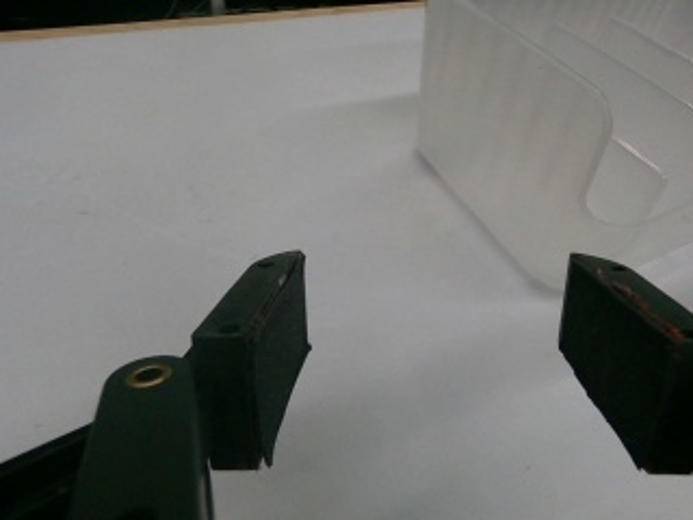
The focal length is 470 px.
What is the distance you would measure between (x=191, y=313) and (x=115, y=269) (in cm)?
4.0

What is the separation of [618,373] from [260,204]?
0.601 feet

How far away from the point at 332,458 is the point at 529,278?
0.118 meters

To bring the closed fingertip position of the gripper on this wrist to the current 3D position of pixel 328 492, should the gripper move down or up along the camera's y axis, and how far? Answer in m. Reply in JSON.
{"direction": "down", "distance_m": 0.065}

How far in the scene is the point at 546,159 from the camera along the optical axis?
6.59 inches

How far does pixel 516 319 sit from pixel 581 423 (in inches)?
1.87

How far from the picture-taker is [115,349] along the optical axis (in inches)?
6.96

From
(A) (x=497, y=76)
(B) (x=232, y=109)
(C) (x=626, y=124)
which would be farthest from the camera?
(B) (x=232, y=109)

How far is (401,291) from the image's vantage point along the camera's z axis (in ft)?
0.659

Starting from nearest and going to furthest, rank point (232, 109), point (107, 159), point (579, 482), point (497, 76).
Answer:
point (579, 482) → point (497, 76) → point (107, 159) → point (232, 109)

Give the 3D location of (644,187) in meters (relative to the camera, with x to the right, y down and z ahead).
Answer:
(0.113, -0.028, 0.168)

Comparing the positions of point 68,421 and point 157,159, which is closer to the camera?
point 68,421

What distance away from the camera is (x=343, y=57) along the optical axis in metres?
0.337

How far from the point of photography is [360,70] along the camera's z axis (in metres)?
0.326

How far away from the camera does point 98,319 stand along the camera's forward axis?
0.607ft

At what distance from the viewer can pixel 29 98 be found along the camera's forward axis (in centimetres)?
27.9

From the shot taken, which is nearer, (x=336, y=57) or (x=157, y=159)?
(x=157, y=159)

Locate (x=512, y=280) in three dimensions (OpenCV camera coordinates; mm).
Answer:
(75, 9, 207)

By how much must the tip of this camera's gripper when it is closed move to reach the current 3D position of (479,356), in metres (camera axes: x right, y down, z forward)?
(0.032, 0.030, 0.069)

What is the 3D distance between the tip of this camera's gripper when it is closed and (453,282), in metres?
0.097

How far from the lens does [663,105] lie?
20.5 cm

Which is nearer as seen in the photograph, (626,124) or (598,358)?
(598,358)

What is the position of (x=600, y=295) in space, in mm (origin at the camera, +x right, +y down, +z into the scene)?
(47, 7, 83)

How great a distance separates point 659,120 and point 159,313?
0.777 feet

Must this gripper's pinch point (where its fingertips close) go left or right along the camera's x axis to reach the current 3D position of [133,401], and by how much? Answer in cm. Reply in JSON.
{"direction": "left", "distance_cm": 4.8}

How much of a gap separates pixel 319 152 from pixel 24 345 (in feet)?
0.519

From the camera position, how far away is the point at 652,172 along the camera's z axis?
6.43 inches
